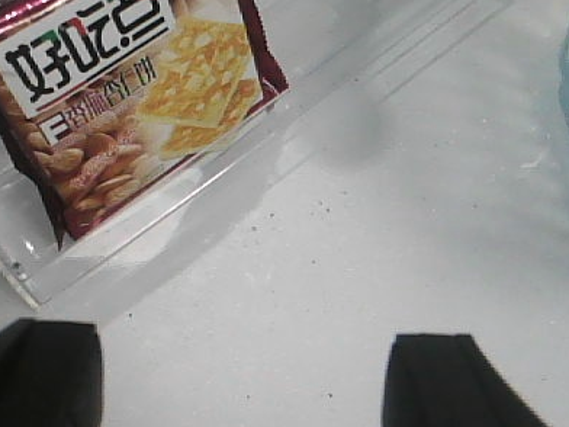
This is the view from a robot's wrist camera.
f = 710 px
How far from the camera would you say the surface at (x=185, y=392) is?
Around 13.2 in.
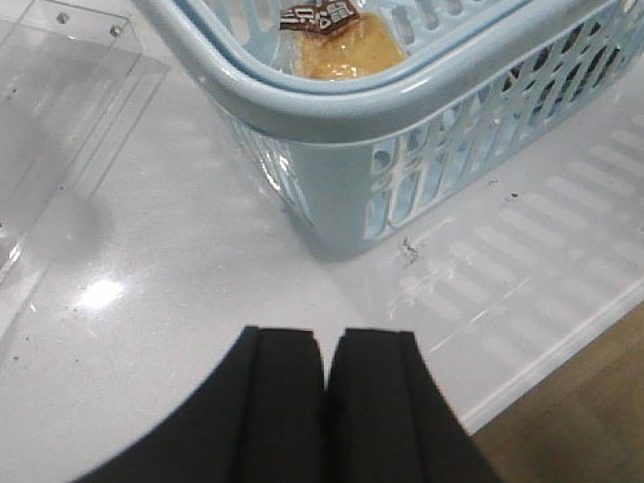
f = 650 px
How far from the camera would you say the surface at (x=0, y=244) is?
Around 16.4 in.
